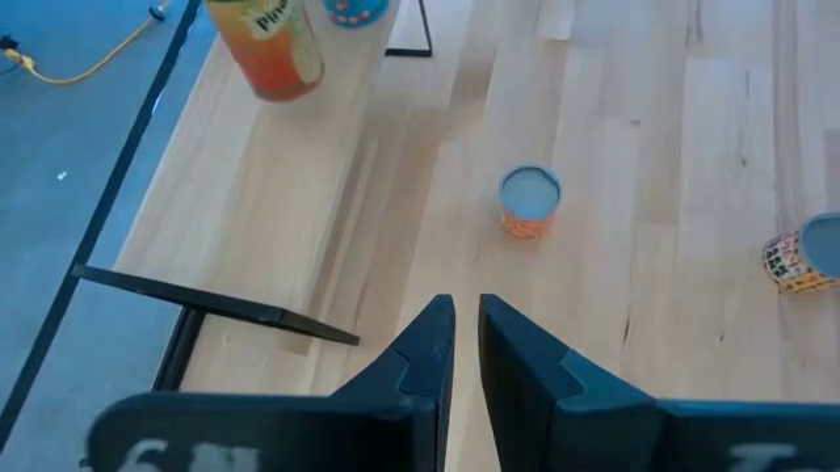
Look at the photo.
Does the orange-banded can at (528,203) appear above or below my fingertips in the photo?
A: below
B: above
B: above
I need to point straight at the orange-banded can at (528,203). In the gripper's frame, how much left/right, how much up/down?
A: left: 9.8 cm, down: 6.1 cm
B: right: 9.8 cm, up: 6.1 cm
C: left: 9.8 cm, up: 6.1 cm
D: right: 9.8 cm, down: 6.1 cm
D: right: 9.8 cm, down: 6.1 cm
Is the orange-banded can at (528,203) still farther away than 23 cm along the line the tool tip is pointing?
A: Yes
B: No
A: Yes
